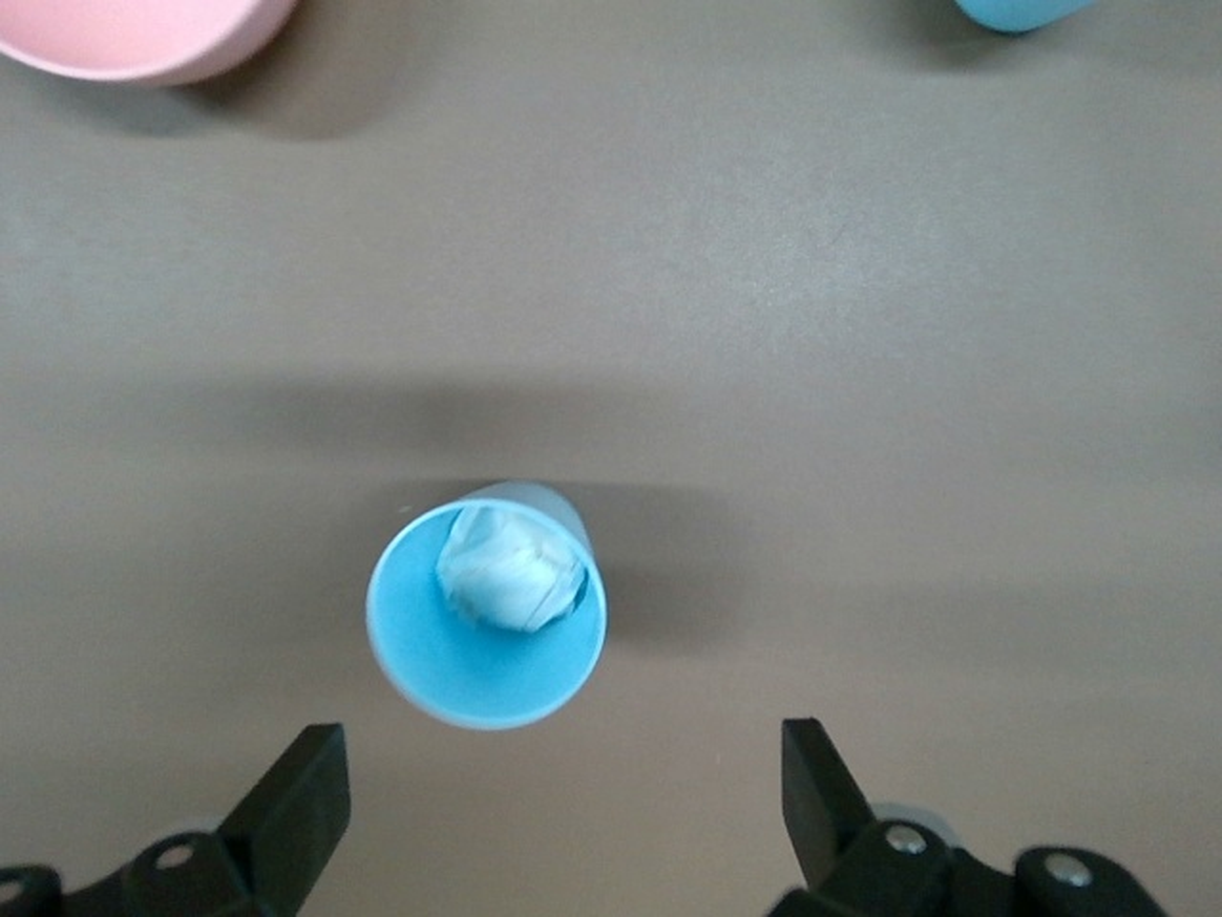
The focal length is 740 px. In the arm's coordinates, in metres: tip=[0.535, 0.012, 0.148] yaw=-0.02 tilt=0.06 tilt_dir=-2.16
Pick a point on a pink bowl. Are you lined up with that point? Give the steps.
Pink bowl: at (149, 42)
Where the gripper would land: (597, 548)
Offset right in the image ≈ -0.160 m
Offset up in the image ≈ 0.194 m
Image right, in the arm's axes = (cos(yaw), sin(yaw)) = (cos(-0.02), sin(-0.02)) = (1.000, -0.020)
Image up, in the arm's axes = (-sin(yaw), cos(yaw)) = (0.020, 1.000)
Move = offset right × image right + offset up × image up = -0.160 × (1.000, -0.020) + 0.194 × (0.020, 1.000) = (-0.156, 0.197) m
New position = tip + move = (0.535, 0.012) + (-0.156, 0.197) = (0.379, 0.209) m
Distance to move = √((-0.156)² + 0.197²) = 0.251 m
Lined up (within 0.02 m)? 0.251 ≥ 0.02, so no
